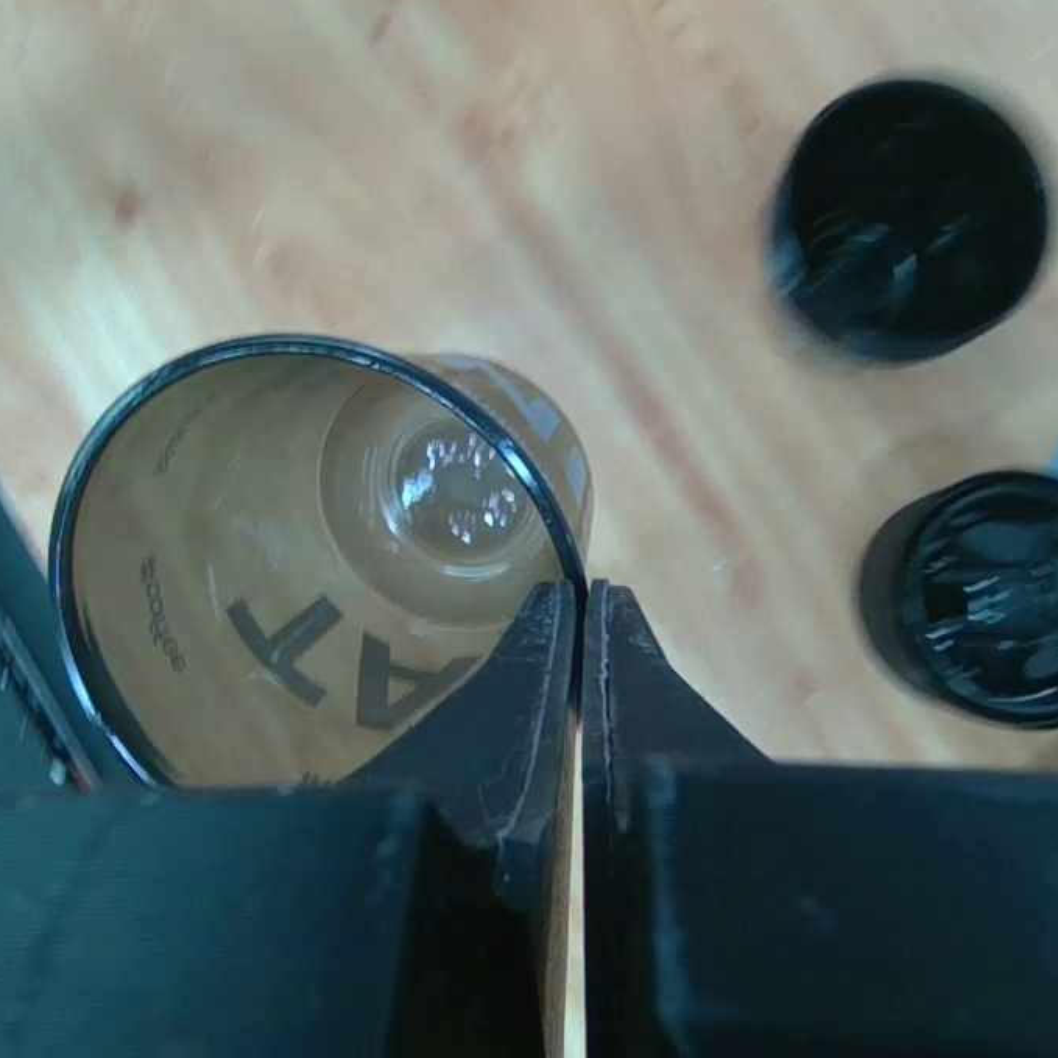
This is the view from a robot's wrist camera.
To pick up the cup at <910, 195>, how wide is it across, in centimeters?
Approx. 8.8 cm.
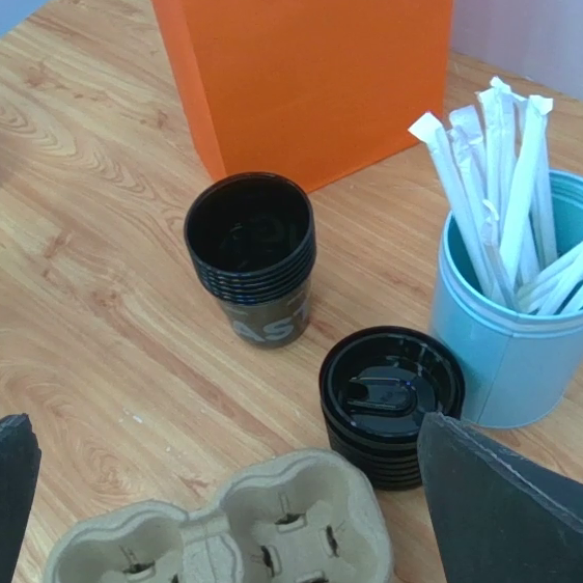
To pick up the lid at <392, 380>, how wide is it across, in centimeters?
Approx. 8.8 cm.
